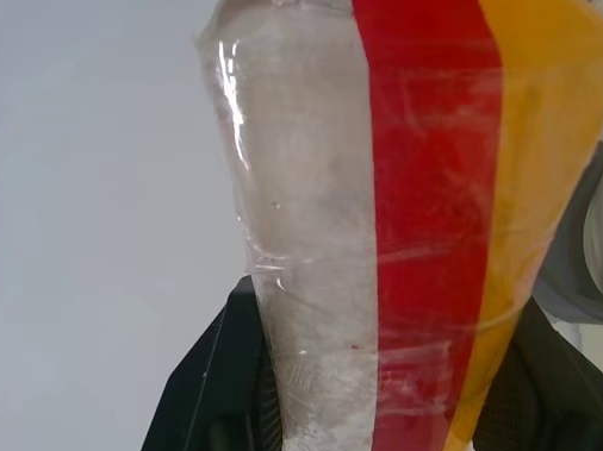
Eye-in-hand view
Input: Could you work out the distance between the surface at (299,215) and the surface at (529,377)? Measure in m.
Output: 0.037
Input: What's the camera depth reading for the surface at (529,377)? Measure in m.
Output: 0.058
Input: What distance separates the surface at (334,437) from the surface at (331,414)? Measure in m.
Output: 0.006
Input: Report the depth value at the surface at (268,439). Measure in m.
Output: 0.069
Input: distance from camera to the surface at (299,215)? Measure in m.
Output: 0.061
